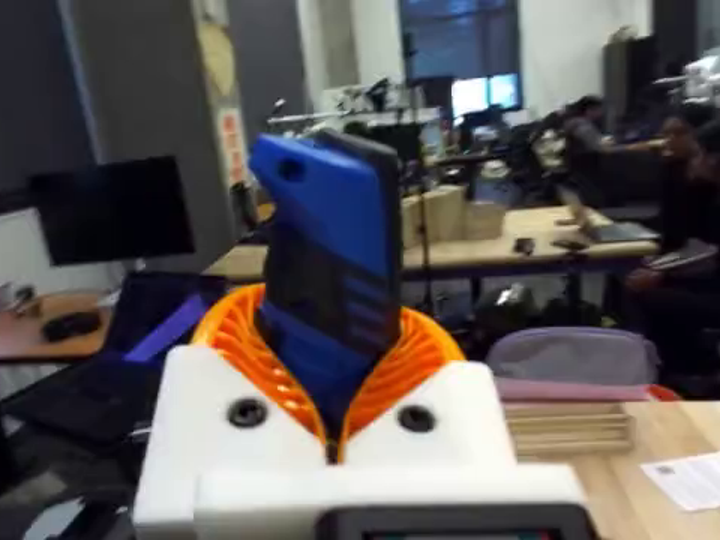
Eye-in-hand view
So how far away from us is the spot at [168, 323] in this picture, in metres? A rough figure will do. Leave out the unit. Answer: 1.1
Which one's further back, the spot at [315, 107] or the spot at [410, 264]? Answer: spot at [315, 107]
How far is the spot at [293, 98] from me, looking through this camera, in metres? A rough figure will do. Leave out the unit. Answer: 5.9
